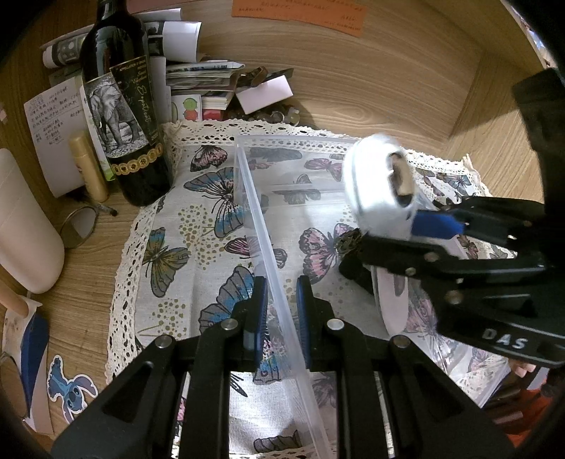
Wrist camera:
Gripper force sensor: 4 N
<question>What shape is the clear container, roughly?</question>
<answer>Rectangular, like an open box</answer>
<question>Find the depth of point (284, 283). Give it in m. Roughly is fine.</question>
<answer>0.17</answer>
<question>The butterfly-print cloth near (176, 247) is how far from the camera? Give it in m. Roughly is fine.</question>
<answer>0.18</answer>
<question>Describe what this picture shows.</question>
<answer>A robot gripper is over a clear plastic container on a cluttered wooden surface covered with a patterned cloth, with a dark bottle and papers behind it.</answer>
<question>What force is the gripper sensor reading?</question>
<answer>4 N</answer>
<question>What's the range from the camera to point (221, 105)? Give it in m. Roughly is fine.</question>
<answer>0.22</answer>
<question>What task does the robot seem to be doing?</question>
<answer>Handling a white object at a clear container</answer>
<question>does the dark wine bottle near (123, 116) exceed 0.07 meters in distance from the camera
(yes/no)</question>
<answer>Yes.</answer>
